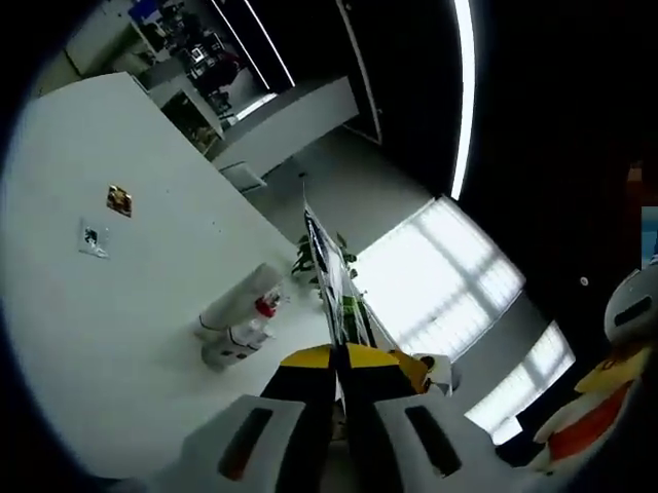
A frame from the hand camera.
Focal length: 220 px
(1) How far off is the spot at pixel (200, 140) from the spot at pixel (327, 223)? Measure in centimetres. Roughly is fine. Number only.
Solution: 260
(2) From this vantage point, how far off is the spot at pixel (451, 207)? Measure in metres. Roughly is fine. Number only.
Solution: 2.66
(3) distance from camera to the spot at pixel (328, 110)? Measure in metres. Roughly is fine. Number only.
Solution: 2.75
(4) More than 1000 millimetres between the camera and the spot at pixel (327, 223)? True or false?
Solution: true
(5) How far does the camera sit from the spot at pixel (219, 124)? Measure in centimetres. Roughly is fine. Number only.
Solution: 228
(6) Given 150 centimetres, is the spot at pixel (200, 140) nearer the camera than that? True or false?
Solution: false
